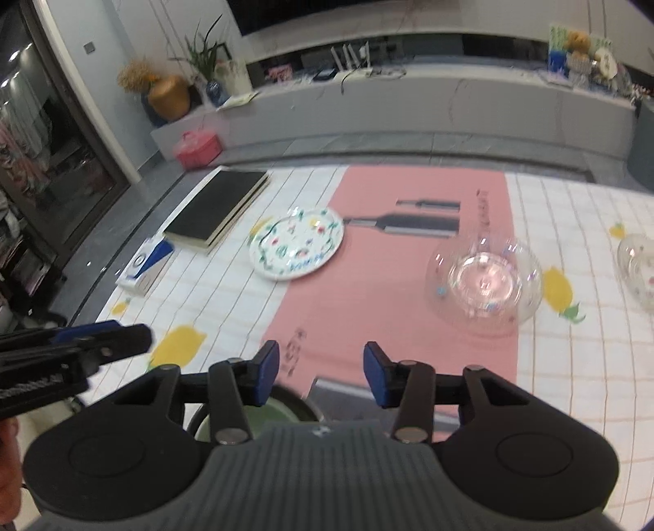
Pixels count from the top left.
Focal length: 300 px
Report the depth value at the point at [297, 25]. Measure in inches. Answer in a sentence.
The point at [297, 25] appears at a camera distance of 52.0 inches.
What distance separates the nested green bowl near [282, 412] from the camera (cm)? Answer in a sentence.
Measured from the camera, the nested green bowl near [282, 412] is 21.4 centimetres away.
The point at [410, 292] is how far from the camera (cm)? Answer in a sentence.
From where the picture was taken, the point at [410, 292] is about 36.7 centimetres away.
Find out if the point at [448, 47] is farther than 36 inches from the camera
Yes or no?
yes
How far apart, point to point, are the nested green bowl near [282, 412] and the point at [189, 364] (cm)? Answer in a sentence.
The Euclidean distance from the nested green bowl near [282, 412] to the point at [189, 364] measures 23.2 centimetres.
